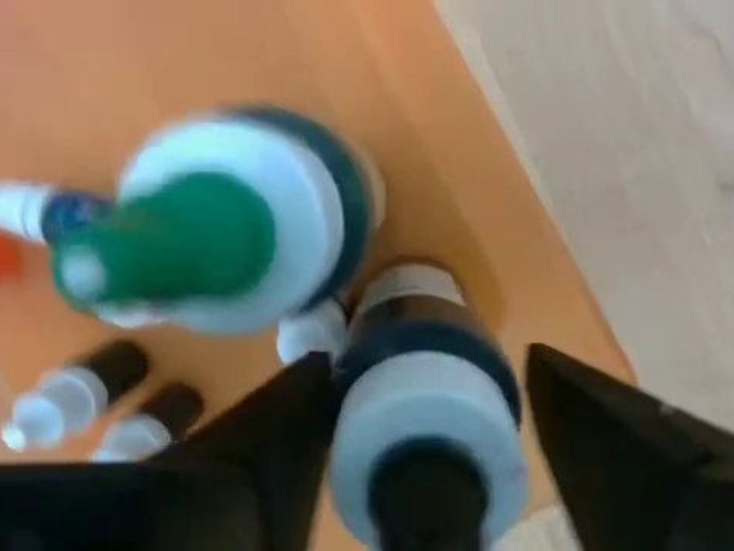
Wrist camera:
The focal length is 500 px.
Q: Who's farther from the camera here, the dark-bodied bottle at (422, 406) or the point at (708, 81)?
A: The point at (708, 81)
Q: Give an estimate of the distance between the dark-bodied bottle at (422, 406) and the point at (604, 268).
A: About 0.113 m
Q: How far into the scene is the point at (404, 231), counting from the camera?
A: About 0.157 m
